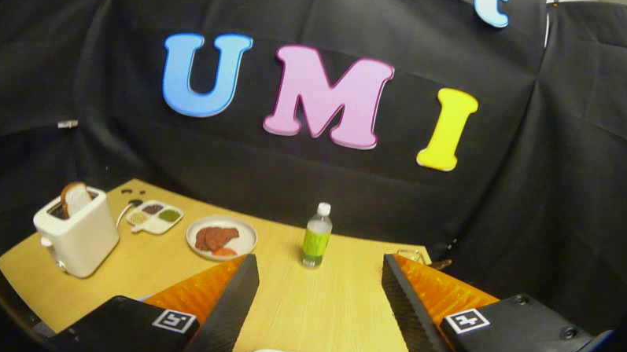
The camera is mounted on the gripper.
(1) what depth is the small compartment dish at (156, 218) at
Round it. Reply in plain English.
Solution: The z-distance from the camera to the small compartment dish at (156, 218) is 69 cm.
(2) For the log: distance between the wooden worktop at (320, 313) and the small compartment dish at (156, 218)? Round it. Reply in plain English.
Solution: Taking depth into account, the wooden worktop at (320, 313) and the small compartment dish at (156, 218) are 57 cm apart.
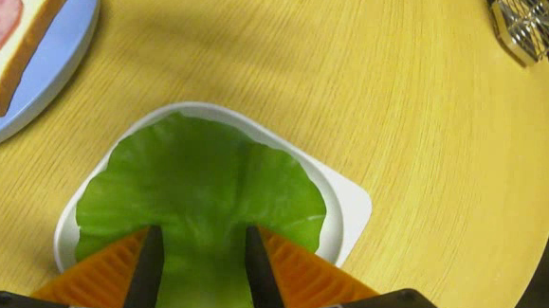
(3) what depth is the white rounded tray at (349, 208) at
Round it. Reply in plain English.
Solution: The z-distance from the camera to the white rounded tray at (349, 208) is 17 cm.
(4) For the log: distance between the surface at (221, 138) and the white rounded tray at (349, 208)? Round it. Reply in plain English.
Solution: Taking depth into account, the surface at (221, 138) and the white rounded tray at (349, 208) are 8 cm apart.
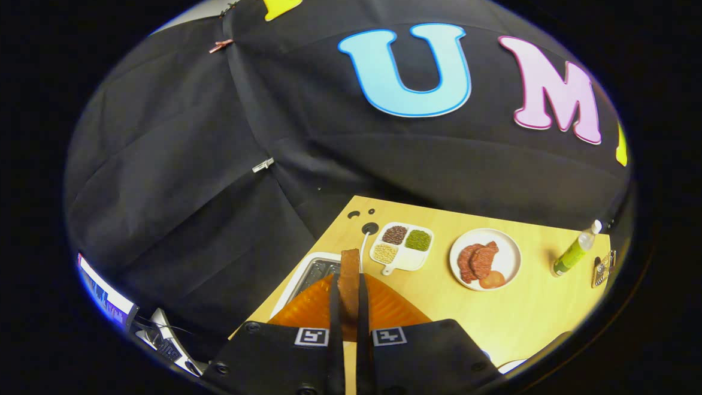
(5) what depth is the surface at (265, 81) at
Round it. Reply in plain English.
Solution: The z-distance from the camera to the surface at (265, 81) is 58 cm.
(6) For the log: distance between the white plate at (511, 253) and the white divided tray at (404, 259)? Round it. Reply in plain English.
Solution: Taking depth into account, the white plate at (511, 253) and the white divided tray at (404, 259) are 30 cm apart.
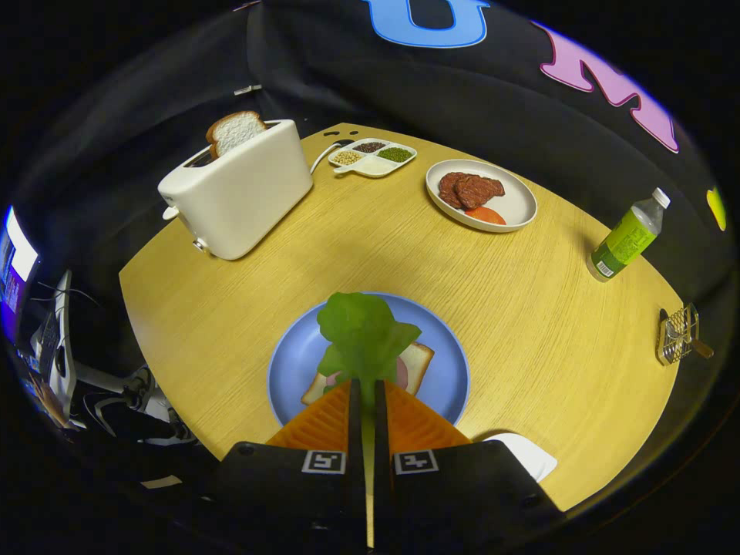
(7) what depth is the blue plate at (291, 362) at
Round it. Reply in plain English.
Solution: The z-distance from the camera to the blue plate at (291, 362) is 23 cm.
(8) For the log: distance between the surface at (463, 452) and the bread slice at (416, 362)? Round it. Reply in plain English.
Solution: Taking depth into account, the surface at (463, 452) and the bread slice at (416, 362) are 17 cm apart.
